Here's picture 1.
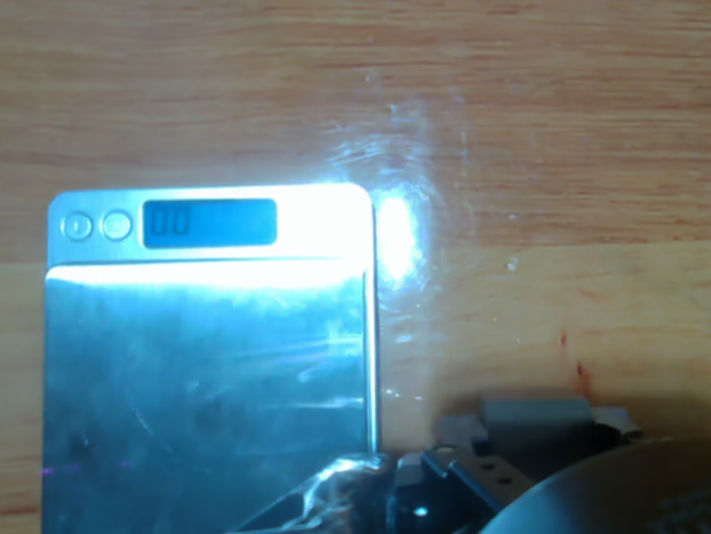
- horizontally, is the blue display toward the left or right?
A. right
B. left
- B
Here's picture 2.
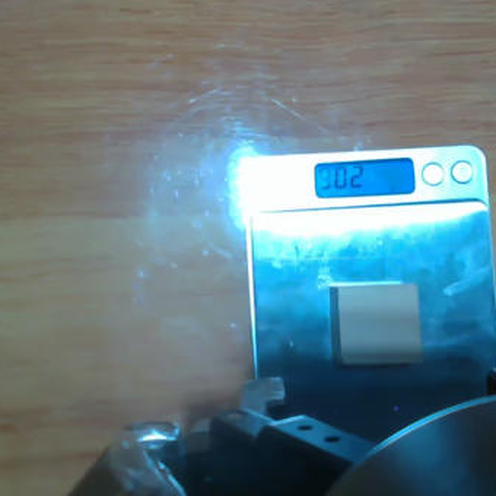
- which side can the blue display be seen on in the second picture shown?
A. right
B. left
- A
